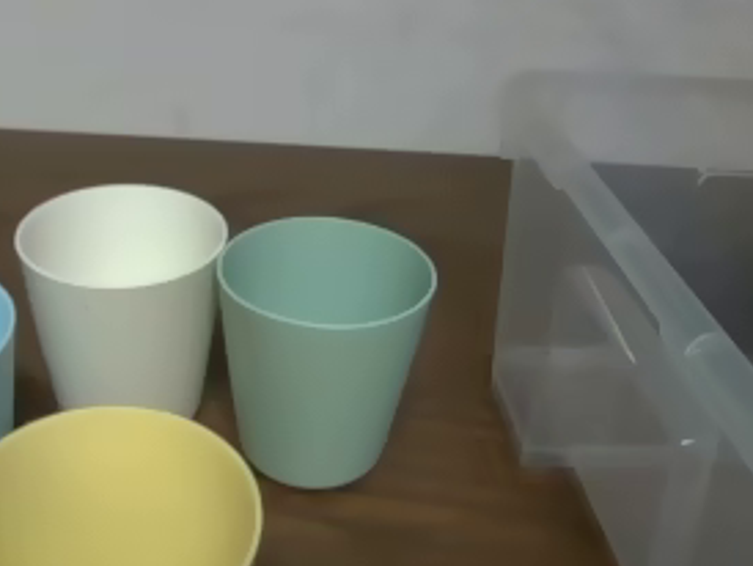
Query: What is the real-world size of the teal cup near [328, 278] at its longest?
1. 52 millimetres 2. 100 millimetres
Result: 2
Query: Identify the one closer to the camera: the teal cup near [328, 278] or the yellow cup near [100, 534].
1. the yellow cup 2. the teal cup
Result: 1
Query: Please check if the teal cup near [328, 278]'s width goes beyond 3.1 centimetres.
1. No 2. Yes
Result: 2
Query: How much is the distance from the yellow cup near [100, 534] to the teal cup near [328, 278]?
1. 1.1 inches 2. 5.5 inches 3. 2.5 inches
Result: 2
